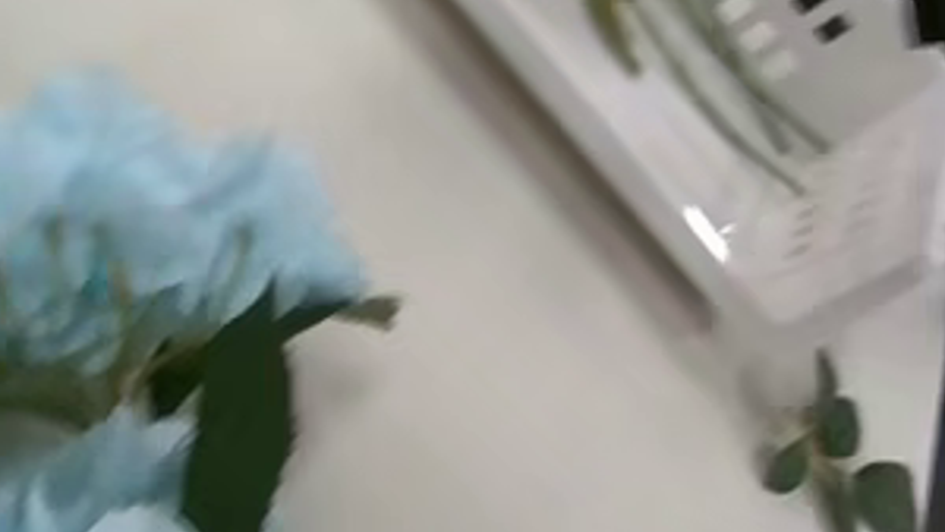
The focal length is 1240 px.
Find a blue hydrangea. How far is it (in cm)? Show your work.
Position in the image: (83, 225)
Opposite edges: (16, 112), (104, 378)
Size in pixels = √((104 - 16)² + (378 - 112)²) = 280 px
True size ≈ 8.1 cm
Depth = focal length · true size / size in pixels = 1240 · 8.1 / 280 = 35.9 cm
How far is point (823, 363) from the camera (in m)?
0.718
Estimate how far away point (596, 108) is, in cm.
62.9
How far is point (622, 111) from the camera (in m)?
0.712
